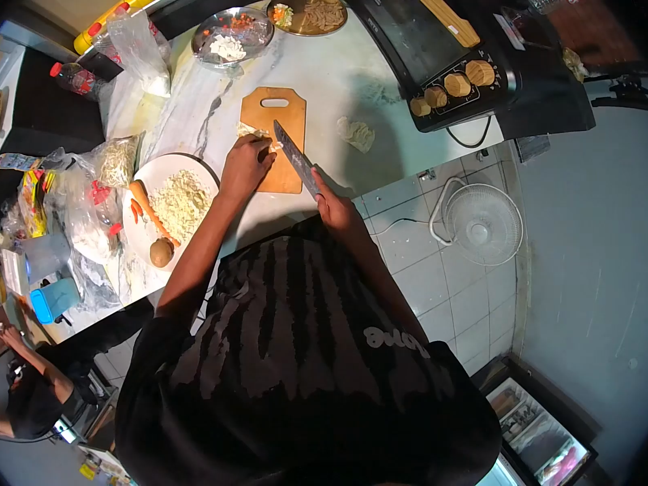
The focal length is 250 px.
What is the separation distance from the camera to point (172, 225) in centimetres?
45.3

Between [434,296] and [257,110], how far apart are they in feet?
5.49

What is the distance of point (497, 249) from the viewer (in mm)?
1114

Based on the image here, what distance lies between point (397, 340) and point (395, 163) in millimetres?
404

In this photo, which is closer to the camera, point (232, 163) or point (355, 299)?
point (355, 299)

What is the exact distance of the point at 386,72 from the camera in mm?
488

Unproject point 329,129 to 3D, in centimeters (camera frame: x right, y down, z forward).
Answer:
(1.3, -24.1, 49.3)

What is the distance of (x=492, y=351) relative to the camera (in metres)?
1.93

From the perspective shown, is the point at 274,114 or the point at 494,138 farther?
the point at 494,138

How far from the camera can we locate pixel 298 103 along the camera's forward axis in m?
0.46

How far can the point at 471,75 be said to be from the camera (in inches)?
10.17

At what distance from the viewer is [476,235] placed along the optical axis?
1.20 metres

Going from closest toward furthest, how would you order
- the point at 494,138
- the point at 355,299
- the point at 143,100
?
the point at 355,299 → the point at 143,100 → the point at 494,138

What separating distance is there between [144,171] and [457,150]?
29.62 inches

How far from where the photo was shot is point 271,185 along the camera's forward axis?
1.619ft

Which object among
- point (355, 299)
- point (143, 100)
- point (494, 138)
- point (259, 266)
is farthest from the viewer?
point (494, 138)

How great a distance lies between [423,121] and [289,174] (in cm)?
32.8

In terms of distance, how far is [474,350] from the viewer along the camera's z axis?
6.192ft

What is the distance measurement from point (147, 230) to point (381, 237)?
1.30 m

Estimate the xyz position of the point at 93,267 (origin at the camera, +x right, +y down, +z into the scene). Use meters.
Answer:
(-0.619, 0.060, 0.455)

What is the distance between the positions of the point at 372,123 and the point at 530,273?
2.05 m

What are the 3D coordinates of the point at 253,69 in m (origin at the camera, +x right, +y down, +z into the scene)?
(-0.151, -0.393, 0.444)
